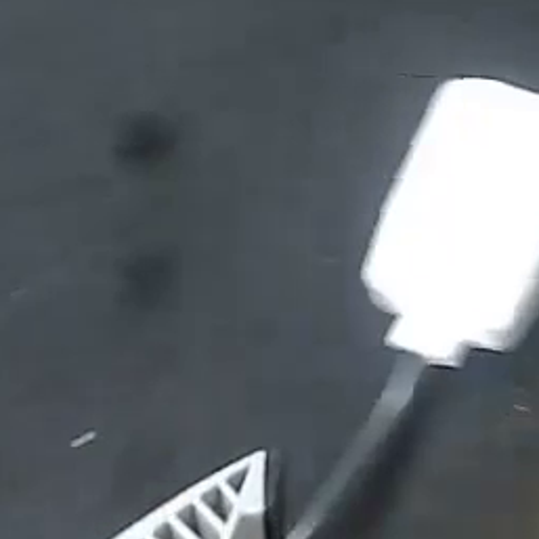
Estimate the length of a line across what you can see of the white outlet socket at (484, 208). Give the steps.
Real span ≈ 5.6 cm
Endpoints: (418, 355), (537, 93)
Apparent span = √((537 − 418)² + (355 − 93)²) = 288 px
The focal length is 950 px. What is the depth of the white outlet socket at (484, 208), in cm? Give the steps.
Distance from the camera = focal length × real span ÷ apparent span = 950 × 5.6 ÷ 288 = 18.5 cm
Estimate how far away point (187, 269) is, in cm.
21.5
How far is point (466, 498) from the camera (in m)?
0.185
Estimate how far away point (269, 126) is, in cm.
22.2
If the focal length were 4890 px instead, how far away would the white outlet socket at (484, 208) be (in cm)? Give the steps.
Distance from the camera = focal length × real span ÷ apparent span = 4890 × 5.6 ÷ 288 = 95.1 cm
